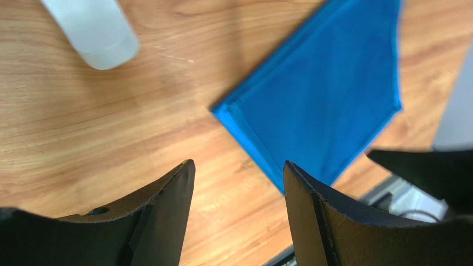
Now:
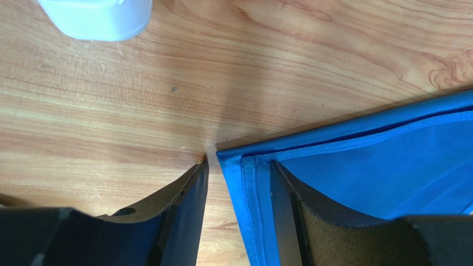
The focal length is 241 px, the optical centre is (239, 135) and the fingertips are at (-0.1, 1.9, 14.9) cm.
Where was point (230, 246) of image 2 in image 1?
[256, 181]
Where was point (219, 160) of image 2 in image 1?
[214, 115]
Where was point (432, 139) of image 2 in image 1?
[337, 31]
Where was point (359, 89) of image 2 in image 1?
[274, 23]
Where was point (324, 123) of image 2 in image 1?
[265, 56]
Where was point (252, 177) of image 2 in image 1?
[240, 116]
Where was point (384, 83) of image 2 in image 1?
[286, 11]
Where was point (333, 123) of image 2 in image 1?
[270, 54]
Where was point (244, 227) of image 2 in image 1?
[256, 157]
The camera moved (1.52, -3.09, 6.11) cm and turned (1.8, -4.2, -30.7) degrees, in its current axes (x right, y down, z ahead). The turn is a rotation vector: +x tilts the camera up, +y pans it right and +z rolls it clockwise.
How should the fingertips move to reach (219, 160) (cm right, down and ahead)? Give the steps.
In image 1: (214, 115)
Lens distortion: small
Corrected for the turn = (214, 115) rotated by (-1.8, 4.2, 30.7) degrees = (243, 117)
Parallax in y = 117 - 160 = -43 px
Pixels from centre = 117 - 135 = -18 px
Depth = (focal length × move down - pixels from centre × move ahead) / parallax = (241 × (-3.09) - (-18) × 6.11) / (-43) = (-744.69 - (-109.98)) / (-43) = -634.71 / (-43) = 14.8 cm
Right of the camera = (x - centre x) × depth / focal length = (219 - 239) × 14.8 / 241 = -1.2 cm
Down from the camera = (y - centre y) × depth / focal length = (160 - 135) × 14.8 / 241 = 1.5 cm
From the fingertips = (right, down, depth) - fingertips = (-1.2, 1.5, 14.8) - (-0.1, 1.9, 14.9) = (-1.1, -0.4, -0.1) cm
Is that point where the fingertips would close? yes
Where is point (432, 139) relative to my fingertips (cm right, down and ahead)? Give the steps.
In image 1: (337, 31)
Lens distortion: small
Corrected for the turn = (337, 31) rotated by (-1.8, 4.2, 30.7) degrees = (396, 106)
Parallax in x = 396 - 432 = -36 px
Pixels from centre = 396 - 239 = 157 px
Depth = (focal length × move right - pixels from centre × move ahead) / parallax = (241 × 1.52 - 157 × 6.11) / (-36) = (366.32 - 959.27) / (-36) = -592.95 / (-36) = 16.5 cm
Right of the camera ≈ 13.4 cm
Down from the camera ≈ 0.3 cm
From the fingertips = (right, down, depth) - fingertips = (13.4, 0.3, 16.5) - (-0.1, 1.9, 14.9) = (13.5, -1.6, 1.6) cm
Is that point where the fingertips would close? no
